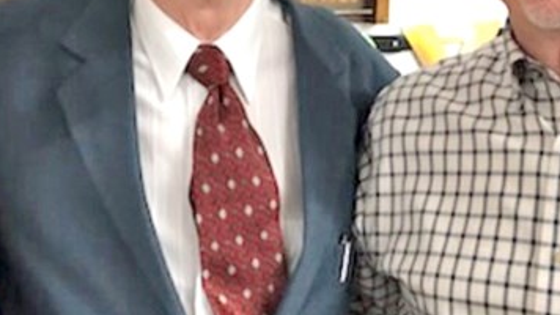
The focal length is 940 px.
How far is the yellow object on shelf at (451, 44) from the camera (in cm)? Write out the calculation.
Endpoints: (413, 56), (501, 22)
Real span ≈ 19.1 cm
Span in the image = √((501 − 413)² + (56 − 22)²) = 94 px
Depth = focal length × real span / span in the image = 940 × 19.1 / 94 = 191.0 cm
